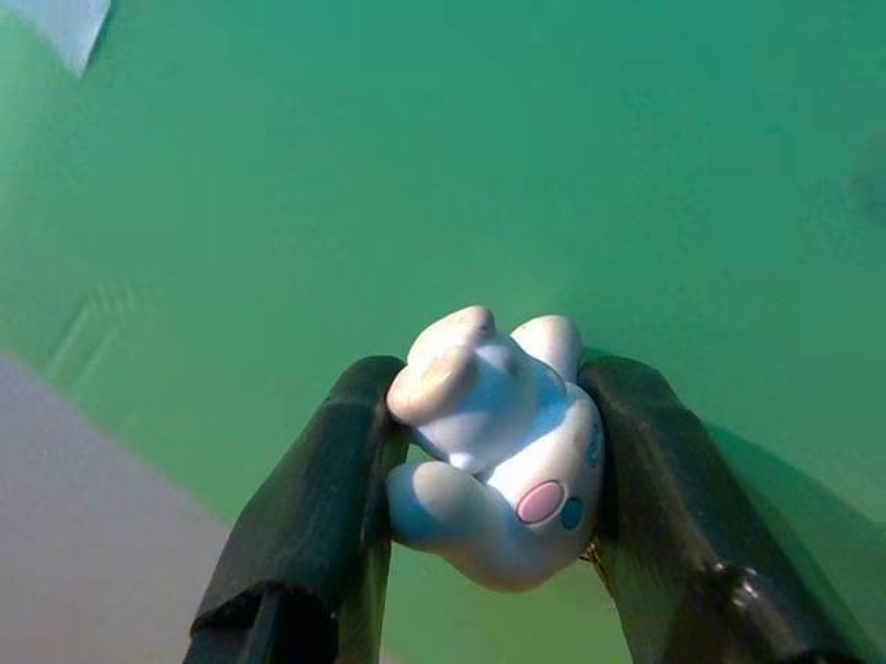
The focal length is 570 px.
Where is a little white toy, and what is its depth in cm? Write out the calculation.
Location: (493, 404)
Edge pixels: (494, 323), (494, 588)
Size in the image = 588 - 323 = 265 px
Real size ≈ 3.6 cm
Distance = focal length * real size / size in the image = 570 * 3.6 / 265 = 7.7 cm
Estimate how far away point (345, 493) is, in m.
0.064
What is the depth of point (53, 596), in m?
0.221
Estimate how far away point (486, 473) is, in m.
0.078
